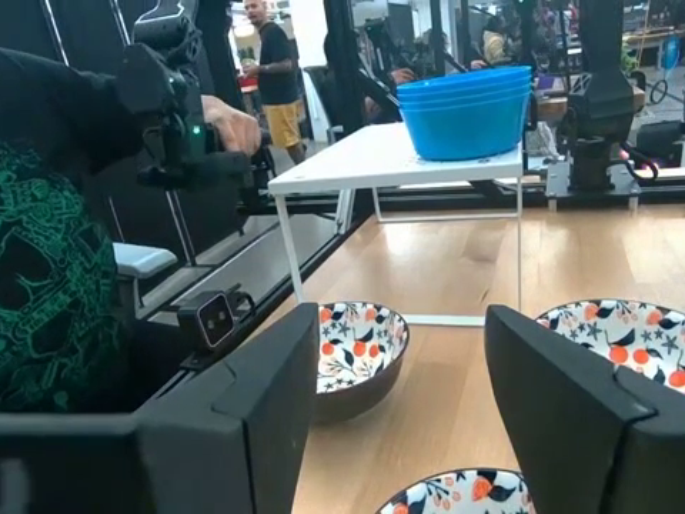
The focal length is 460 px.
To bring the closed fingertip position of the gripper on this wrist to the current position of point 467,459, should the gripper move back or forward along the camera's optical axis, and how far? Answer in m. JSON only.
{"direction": "forward", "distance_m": 0.194}

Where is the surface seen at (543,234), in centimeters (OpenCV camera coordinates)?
(27.8, -3.1, 62.6)

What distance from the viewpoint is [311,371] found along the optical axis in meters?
0.092

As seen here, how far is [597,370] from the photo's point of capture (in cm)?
7.1

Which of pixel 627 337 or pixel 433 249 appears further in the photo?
pixel 433 249

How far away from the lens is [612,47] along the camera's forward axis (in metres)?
0.588

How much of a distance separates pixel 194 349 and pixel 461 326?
0.878 feet

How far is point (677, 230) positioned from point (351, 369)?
0.469 meters

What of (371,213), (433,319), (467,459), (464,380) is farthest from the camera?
(371,213)

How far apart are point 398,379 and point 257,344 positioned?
331 millimetres

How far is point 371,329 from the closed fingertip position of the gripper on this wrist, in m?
0.291

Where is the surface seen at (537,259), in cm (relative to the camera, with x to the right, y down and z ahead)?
(24.4, 0.3, 56.5)

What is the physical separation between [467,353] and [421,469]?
5.15 inches

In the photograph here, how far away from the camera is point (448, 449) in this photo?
31.0cm

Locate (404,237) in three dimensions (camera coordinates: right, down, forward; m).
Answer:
(0.097, -0.030, 0.714)

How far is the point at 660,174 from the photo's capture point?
682 millimetres

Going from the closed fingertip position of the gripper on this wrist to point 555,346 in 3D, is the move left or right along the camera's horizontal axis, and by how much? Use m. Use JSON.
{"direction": "right", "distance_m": 0.023}

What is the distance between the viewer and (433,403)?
0.353 metres

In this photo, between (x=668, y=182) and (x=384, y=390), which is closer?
(x=384, y=390)

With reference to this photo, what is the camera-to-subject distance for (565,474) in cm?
7.3

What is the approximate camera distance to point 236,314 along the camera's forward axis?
502 mm

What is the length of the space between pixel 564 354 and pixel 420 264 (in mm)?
545

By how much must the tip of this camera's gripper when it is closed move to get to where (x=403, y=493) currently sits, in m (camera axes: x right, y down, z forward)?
(0.014, 0.092, 0.105)

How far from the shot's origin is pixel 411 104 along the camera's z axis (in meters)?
0.408

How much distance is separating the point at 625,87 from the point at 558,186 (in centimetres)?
16.3

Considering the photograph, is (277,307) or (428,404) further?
(277,307)

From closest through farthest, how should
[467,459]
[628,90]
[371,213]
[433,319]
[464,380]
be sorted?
[467,459]
[464,380]
[433,319]
[628,90]
[371,213]
